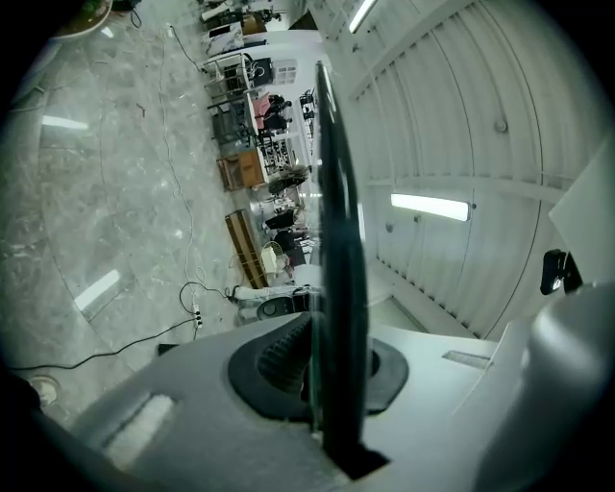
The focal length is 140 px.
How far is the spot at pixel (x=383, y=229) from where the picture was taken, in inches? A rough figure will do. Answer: Depth: 112 in.
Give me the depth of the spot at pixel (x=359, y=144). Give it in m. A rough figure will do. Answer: It's about 2.51 m away.
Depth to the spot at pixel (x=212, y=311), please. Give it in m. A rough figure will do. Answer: The depth is 1.20 m.
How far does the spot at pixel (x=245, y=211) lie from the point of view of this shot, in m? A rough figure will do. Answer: The camera is 2.54 m from the spot at pixel (x=245, y=211).
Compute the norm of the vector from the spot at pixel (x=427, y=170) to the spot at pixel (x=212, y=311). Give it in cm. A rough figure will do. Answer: My estimate is 297 cm.
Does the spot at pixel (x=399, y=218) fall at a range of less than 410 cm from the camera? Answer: yes
